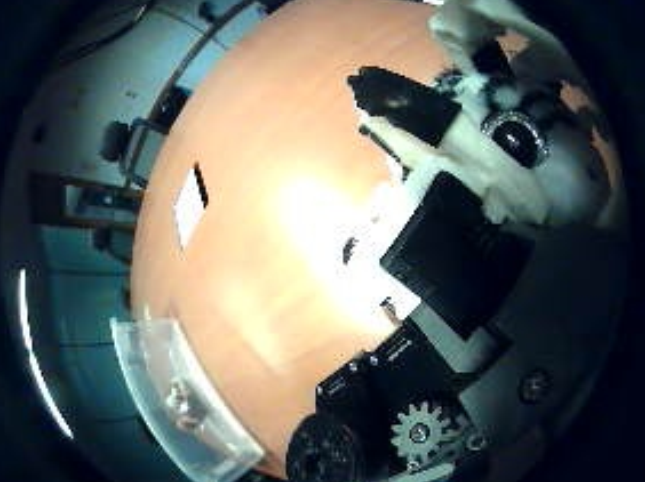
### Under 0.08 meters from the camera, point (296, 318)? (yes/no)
no

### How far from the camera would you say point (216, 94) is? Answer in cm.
That's 35 centimeters.

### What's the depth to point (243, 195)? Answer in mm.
Point (243, 195) sits about 230 millimeters away.

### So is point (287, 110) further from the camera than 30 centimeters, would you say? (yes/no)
no

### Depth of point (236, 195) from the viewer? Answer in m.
About 0.24 meters from the camera.

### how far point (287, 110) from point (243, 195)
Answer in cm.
Looks like 14 centimeters.

